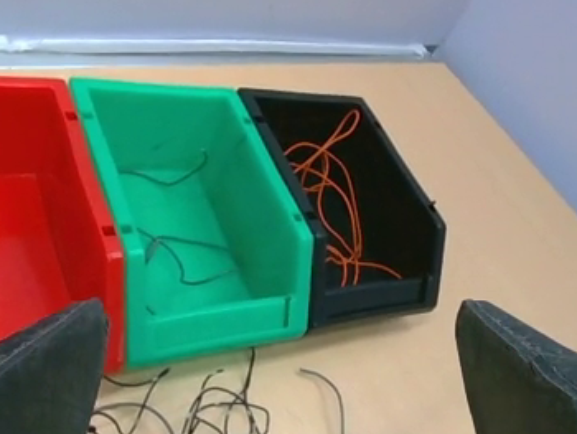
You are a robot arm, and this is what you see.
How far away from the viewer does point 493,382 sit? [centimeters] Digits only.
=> 12.3
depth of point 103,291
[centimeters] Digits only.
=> 34.2
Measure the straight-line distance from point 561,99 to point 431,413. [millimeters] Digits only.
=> 470
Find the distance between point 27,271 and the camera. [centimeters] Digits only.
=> 39.6
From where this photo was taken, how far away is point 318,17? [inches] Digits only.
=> 28.1
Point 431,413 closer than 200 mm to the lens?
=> No.
